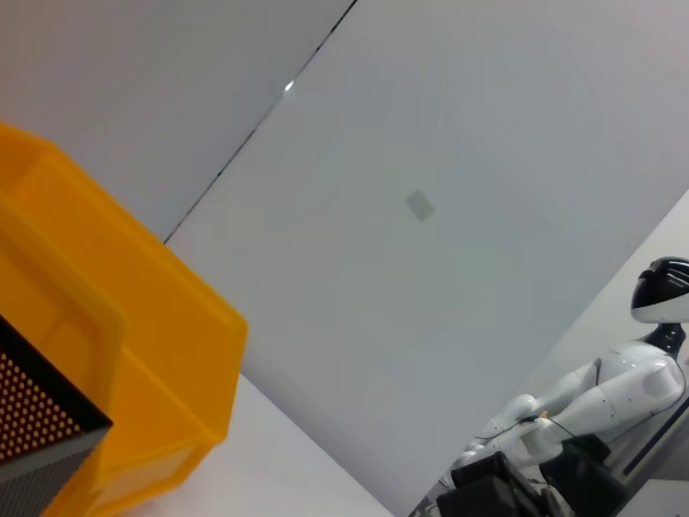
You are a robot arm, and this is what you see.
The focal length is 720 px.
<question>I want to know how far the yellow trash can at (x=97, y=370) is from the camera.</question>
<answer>Looks like 29.2 cm.</answer>
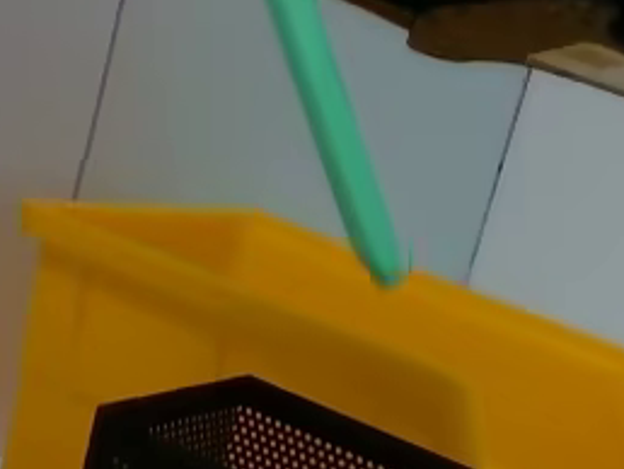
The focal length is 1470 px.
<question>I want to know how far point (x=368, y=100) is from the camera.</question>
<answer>Looks like 76.1 cm.</answer>
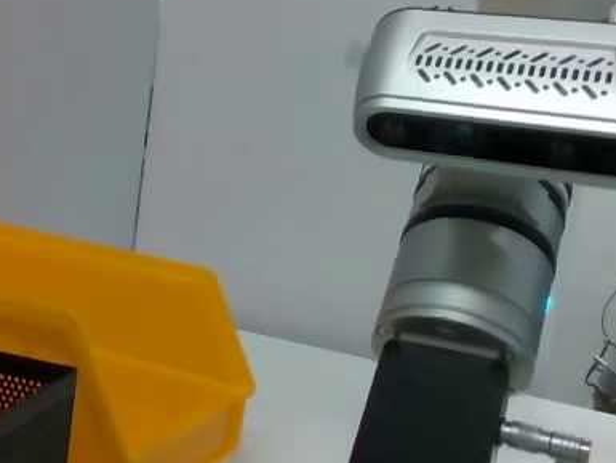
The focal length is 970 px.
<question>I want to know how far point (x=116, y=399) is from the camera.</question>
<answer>Looks like 54.6 cm.</answer>
